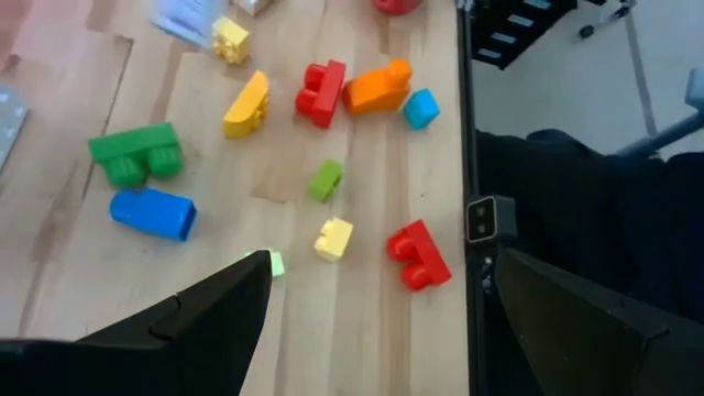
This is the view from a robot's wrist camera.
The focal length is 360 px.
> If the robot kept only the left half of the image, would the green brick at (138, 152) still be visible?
yes
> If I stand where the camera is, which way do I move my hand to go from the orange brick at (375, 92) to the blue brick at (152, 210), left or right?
left
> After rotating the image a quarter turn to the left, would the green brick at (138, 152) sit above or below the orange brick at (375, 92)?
below
